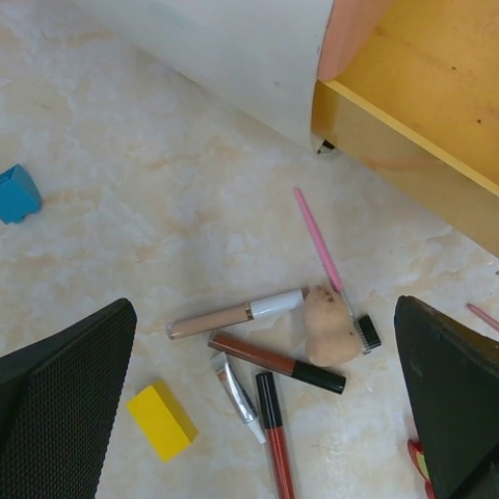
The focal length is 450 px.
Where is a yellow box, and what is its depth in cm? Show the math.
Pixel: (166, 425)
Edge pixels: (142, 390), (182, 450)
Apparent size = √((182 − 142)² + (450 − 390)²) = 72 px
Actual size ≈ 5.0 cm
Depth = focal length × actual size ÷ apparent size = 450 × 5.0 ÷ 72 = 31.2 cm
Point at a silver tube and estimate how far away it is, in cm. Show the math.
Pixel: (221, 366)
Edge pixels: (216, 355), (263, 443)
Apparent size = √((263 − 216)² + (443 − 355)²) = 100 px
Actual size ≈ 7.1 cm
Depth = focal length × actual size ÷ apparent size = 450 × 7.1 ÷ 100 = 31.9 cm
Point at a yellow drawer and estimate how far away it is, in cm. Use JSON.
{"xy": [497, 101], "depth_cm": 24.2}
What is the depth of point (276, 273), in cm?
34.4
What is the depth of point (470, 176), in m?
0.170
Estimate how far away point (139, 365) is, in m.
0.347
